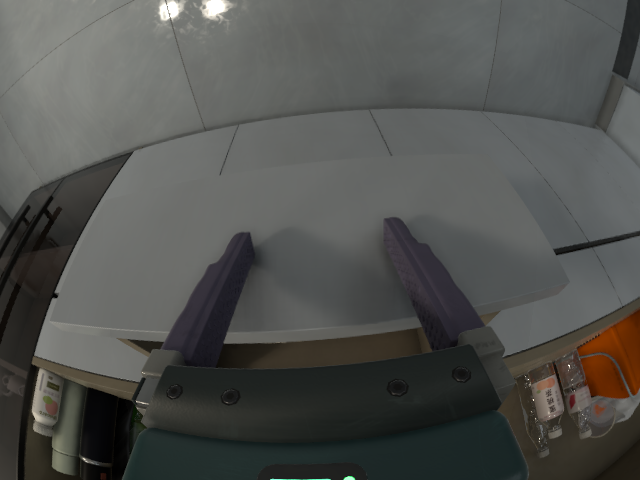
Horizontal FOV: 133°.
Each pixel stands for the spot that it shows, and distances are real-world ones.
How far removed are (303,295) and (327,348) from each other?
298mm

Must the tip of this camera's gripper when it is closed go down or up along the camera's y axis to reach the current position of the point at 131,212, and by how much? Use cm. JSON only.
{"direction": "up", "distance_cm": 2.4}

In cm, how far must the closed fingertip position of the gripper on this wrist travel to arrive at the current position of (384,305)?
5.7

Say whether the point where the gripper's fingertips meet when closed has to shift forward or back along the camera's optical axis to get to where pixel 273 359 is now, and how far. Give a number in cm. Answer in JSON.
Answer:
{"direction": "forward", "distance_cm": 24.0}

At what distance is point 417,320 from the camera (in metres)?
0.141

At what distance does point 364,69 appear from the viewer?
724mm

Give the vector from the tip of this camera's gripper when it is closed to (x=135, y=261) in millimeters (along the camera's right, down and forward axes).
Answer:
(-140, 18, 11)

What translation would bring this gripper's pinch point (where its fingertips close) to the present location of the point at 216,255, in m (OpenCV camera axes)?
(-0.068, 0.012, 0.008)

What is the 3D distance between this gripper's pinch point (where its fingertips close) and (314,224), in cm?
1.9

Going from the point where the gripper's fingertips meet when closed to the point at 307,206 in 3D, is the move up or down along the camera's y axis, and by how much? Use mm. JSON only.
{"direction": "up", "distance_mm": 22}

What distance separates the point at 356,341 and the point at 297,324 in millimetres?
307

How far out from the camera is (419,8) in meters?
0.561

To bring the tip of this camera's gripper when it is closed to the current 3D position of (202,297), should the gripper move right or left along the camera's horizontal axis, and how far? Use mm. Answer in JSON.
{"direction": "left", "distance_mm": 47}

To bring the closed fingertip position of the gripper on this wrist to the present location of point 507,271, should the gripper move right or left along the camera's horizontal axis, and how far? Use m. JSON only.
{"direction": "right", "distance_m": 0.120}

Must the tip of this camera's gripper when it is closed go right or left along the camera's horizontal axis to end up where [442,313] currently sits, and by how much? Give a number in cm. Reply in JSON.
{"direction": "right", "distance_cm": 4.3}

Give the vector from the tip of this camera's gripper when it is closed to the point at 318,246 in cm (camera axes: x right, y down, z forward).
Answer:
(0.1, 0.6, 0.5)

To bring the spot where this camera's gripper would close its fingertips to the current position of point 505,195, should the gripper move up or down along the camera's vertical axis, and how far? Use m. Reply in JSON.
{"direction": "up", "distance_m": 0.035}

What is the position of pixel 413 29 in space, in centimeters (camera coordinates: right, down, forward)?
(27.5, -61.8, 61.6)

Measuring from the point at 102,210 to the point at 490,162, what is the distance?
0.391 metres

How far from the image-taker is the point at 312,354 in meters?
0.409
